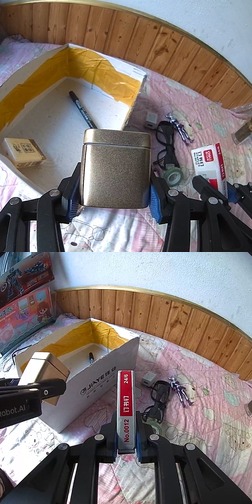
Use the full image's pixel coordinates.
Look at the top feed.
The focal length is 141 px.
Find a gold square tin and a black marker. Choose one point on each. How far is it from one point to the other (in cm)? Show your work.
Gold square tin: at (115, 167), depth ≈ 9.0 cm
Black marker: at (82, 111), depth ≈ 32.5 cm
Offset across the image ≈ 9.8 cm
Depth offset = 32.5 - 9.0 = 23.5 cm
Straight-line distance = sqrt(offset across the image^2 + depth offset^2) = sqrt(9.8^2 + 23.5^2) = 25.5 cm
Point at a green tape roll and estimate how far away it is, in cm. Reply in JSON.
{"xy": [173, 176], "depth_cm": 27.9}
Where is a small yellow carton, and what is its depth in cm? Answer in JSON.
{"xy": [23, 152], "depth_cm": 19.7}
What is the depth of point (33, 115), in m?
0.298
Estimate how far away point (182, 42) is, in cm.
42.0
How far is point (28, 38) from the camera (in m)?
0.478
